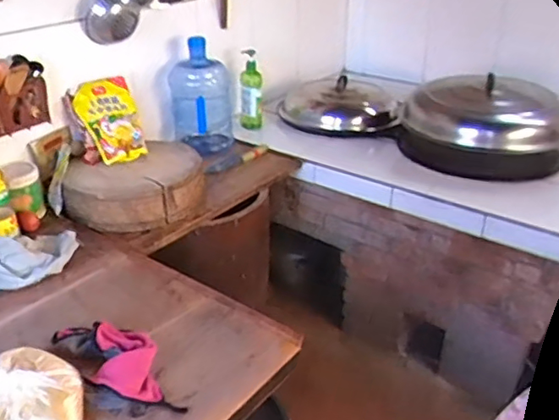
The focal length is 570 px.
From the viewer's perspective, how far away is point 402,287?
1.959 metres

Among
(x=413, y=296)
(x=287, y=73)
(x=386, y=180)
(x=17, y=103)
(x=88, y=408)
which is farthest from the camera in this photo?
(x=287, y=73)

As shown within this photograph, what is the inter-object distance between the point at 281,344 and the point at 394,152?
1.082 metres

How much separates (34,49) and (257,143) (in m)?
0.790

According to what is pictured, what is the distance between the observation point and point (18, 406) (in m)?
0.888

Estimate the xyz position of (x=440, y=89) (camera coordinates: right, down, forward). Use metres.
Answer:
(0.508, -0.382, 1.823)

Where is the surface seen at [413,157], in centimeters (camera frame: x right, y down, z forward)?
(44.3, -17.5, 191.0)

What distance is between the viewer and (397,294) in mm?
1997

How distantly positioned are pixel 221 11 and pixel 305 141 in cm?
59.7

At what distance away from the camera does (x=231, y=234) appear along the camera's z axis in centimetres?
162.4

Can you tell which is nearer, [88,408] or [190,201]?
[88,408]

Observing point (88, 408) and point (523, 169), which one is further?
point (523, 169)

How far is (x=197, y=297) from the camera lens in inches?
47.99

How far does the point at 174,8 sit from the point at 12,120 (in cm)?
71.4

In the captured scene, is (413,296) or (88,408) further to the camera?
(413,296)

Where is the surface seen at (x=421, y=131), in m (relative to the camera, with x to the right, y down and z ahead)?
(0.429, -0.236, 1.740)

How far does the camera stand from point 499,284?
167.3 centimetres

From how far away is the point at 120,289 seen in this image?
125.7 centimetres

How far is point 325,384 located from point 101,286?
40.13 inches

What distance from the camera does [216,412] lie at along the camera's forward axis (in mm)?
960

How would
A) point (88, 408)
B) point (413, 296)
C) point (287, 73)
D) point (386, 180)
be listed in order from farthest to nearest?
point (287, 73)
point (413, 296)
point (386, 180)
point (88, 408)

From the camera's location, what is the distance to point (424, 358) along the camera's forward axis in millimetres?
2118

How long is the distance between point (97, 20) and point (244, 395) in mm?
1179
